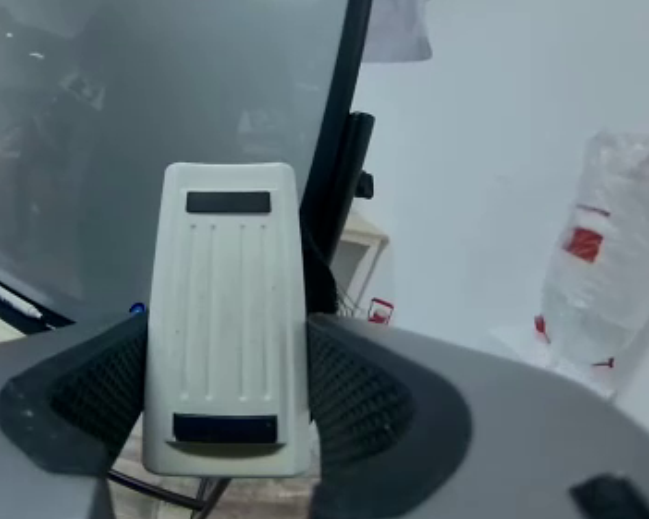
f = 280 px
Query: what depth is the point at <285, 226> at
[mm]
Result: 102 mm
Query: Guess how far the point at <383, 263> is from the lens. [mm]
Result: 1565 mm
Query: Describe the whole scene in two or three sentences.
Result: Two grey jaws with dark textured pads hold a pale, ribbed plastic piece that has a dark strip near each end. A large grey panel with a black frame stands behind it on the left. On the right is a plain pale wall with something wrapped in clear plastic with red markings.
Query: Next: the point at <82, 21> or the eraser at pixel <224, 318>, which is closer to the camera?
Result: the eraser at pixel <224, 318>
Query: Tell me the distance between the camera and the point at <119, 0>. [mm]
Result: 136 mm
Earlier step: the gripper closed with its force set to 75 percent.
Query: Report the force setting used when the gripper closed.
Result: 75 percent
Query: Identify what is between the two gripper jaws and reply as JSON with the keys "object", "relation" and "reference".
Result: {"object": "white ribbed object with two dark strips", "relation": "between", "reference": "gripper jaws"}
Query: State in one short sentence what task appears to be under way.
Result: A gripper is holding an object in front of a large grey panel, possibly to use it on the panel or put it somewhere.
